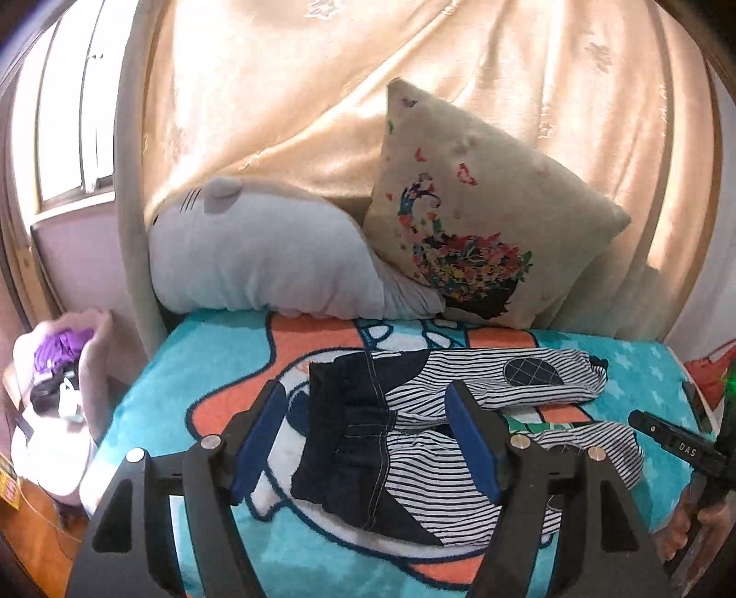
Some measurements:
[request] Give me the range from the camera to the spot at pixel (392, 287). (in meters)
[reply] 0.394m, roughly.
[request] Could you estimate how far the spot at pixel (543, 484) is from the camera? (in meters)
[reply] About 0.053m from the camera.
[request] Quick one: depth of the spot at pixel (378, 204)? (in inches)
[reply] Approximately 14.0in.
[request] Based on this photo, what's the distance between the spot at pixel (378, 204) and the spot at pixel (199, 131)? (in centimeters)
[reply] Around 26.0cm, point to point.
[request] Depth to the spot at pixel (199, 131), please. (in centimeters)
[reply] 25.9cm or so.
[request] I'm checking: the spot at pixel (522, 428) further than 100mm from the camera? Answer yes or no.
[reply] Yes.
